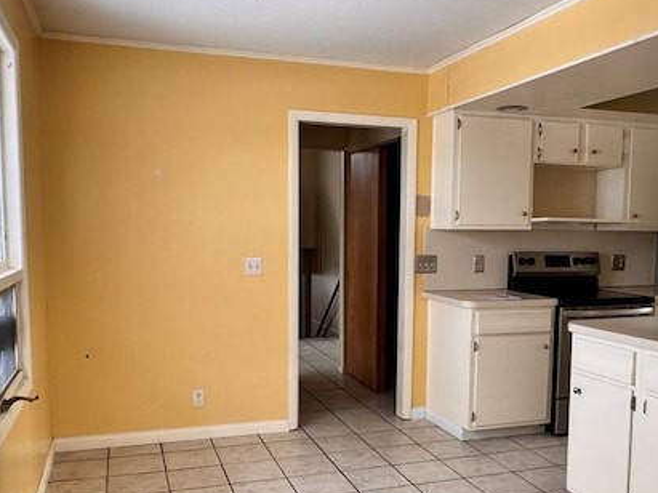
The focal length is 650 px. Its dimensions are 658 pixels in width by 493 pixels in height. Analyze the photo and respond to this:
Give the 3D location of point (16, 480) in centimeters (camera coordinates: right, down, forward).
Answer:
(-119, 90, 248)

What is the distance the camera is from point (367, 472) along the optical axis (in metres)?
3.47

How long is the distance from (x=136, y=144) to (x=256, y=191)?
2.43ft

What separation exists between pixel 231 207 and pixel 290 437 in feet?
4.89

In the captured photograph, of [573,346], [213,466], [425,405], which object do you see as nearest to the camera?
[573,346]

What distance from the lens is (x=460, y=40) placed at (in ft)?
12.0

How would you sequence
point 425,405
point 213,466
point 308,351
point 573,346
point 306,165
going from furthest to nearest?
point 306,165
point 308,351
point 425,405
point 213,466
point 573,346

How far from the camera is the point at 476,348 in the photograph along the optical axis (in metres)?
3.93

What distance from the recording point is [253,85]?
406 cm

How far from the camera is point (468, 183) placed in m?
4.16

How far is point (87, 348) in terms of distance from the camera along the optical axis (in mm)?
3819

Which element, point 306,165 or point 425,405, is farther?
point 306,165

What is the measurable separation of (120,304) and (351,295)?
91.5 inches

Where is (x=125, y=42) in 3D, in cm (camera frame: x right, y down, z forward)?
(-115, -115, 383)

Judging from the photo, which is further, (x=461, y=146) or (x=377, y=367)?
(x=377, y=367)

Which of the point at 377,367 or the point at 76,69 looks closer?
the point at 76,69

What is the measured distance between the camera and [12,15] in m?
2.83

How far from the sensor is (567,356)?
13.4ft

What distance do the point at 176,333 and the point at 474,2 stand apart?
2464 mm

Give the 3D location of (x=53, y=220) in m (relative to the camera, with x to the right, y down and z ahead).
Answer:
(-1.55, -0.14, 3.75)

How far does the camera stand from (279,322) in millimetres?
4147

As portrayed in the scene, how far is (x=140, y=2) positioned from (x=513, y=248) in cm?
286

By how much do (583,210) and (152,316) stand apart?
3125mm
